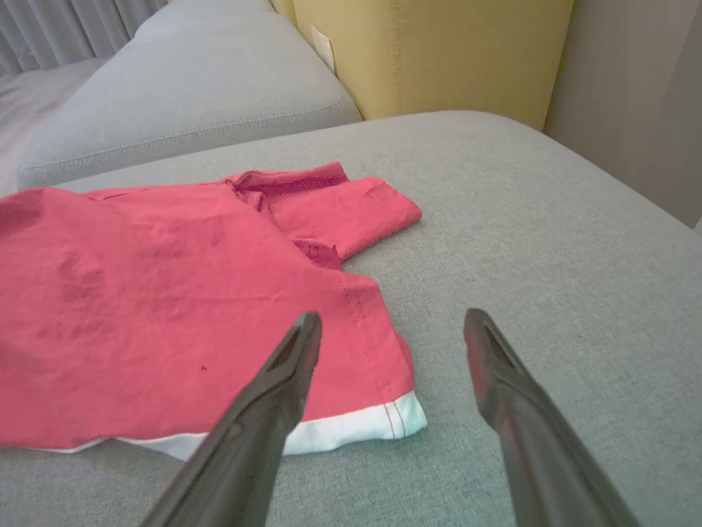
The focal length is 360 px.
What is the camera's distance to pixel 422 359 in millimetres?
183

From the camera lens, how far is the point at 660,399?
15.6 centimetres

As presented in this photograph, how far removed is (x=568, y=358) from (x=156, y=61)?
962 mm

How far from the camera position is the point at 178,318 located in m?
0.194

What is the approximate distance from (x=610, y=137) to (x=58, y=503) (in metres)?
0.720

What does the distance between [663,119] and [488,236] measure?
0.443 metres

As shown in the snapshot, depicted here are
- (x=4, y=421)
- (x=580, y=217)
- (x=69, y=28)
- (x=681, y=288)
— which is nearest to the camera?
(x=4, y=421)

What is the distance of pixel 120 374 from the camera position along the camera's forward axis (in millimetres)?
172

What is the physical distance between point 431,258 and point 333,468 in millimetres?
139

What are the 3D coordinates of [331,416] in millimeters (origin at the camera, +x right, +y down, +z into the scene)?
(-9, 70, 162)

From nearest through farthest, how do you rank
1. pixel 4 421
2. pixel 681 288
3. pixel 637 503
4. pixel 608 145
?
pixel 637 503 < pixel 4 421 < pixel 681 288 < pixel 608 145

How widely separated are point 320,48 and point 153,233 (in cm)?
89.9

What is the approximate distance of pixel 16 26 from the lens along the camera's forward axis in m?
2.895

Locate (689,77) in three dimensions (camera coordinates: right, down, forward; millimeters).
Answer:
(445, -248, 434)

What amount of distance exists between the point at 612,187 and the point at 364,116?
0.477 m

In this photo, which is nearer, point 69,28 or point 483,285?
point 483,285

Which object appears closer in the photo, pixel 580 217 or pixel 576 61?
pixel 580 217

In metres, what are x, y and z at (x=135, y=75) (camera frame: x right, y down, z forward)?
(-0.414, -0.362, 0.755)

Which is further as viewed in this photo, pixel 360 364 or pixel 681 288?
pixel 681 288

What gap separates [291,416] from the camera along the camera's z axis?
8.3 cm

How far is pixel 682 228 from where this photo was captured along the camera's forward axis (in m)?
0.244

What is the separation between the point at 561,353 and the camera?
0.586 ft

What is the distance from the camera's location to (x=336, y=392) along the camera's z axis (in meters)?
0.167
